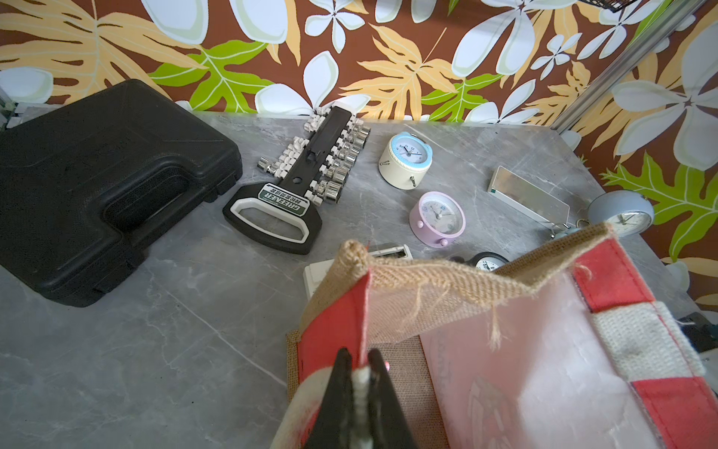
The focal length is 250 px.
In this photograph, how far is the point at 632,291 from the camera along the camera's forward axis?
0.16 m

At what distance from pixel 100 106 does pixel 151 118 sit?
58 millimetres

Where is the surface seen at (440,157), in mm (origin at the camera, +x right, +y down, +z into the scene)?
(175, -128, 532)

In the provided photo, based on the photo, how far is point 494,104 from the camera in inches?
25.00

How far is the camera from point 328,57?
1.445ft

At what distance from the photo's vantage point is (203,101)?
0.45 metres

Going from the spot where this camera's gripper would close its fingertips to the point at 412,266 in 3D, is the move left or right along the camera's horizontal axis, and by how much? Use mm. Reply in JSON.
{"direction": "right", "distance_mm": 20}

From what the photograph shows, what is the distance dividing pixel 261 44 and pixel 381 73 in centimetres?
22.0

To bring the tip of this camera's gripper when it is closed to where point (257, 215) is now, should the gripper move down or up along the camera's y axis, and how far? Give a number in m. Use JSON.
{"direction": "up", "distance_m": 0.059}

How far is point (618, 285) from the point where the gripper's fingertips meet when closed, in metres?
0.18

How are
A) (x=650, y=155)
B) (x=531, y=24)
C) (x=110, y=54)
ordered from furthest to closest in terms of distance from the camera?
(x=650, y=155), (x=531, y=24), (x=110, y=54)

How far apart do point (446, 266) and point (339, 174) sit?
330mm

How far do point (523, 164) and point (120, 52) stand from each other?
2.557 ft

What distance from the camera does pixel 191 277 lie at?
0.30m

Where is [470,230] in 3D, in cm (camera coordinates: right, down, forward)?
(20.2, 1.5, 45.1)

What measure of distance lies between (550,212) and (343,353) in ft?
1.86

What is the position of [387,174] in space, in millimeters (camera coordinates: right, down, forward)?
(54, -77, 442)

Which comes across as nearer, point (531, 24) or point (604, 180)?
point (531, 24)

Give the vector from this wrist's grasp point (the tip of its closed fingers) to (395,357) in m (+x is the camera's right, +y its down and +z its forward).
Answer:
(0.045, 0.102, 0.206)

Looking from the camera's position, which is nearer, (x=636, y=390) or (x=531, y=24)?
(x=636, y=390)

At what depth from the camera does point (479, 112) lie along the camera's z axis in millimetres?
645

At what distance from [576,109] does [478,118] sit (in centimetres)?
30.4

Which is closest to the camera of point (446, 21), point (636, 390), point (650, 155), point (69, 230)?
point (636, 390)

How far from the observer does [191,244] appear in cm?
32.0

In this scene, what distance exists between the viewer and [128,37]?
35.2cm

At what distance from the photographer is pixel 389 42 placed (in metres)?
0.45

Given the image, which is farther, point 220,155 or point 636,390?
point 220,155
